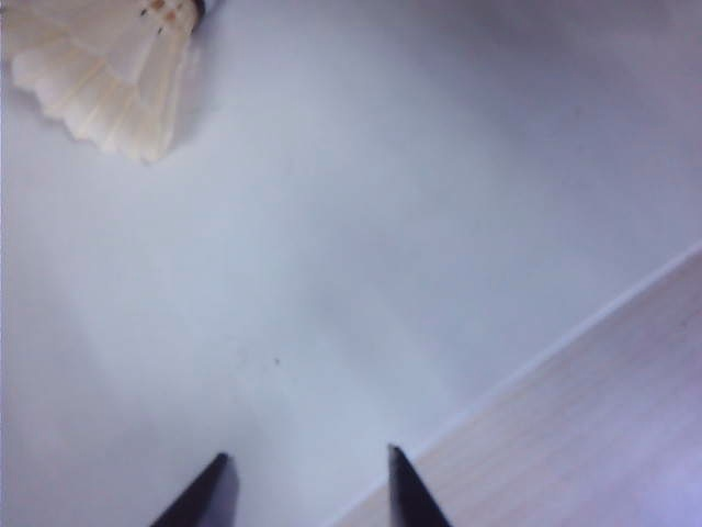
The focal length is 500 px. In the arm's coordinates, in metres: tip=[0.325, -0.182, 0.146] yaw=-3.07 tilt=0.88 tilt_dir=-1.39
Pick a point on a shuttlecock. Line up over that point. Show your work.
Shuttlecock: pixel (101, 63)
Going straight down, the gripper lands at: (358, 461)
Gap right in the picture ≈ -0.081 m
Gap up in the picture ≈ 0.120 m
Picture right, in the arm's axes = (cos(yaw), sin(yaw)) = (cos(-3.07), sin(-3.07)) = (-0.997, -0.072)
Picture up, in the arm's axes = (-sin(yaw), cos(yaw)) = (0.072, -0.997)
Move = gap right × picture right + gap up × picture up = -0.081 × (-0.997, -0.072) + 0.120 × (0.072, -0.997) = (0.089, -0.114) m
Goal = tip + move = (0.325, -0.182) + (0.089, -0.114) = (0.414, -0.296) m
Distance to move = √(0.089² + (-0.114)²) = 0.145 m
Lined up before the move (within 0.02 m)? 0.145 ≥ 0.02, so no
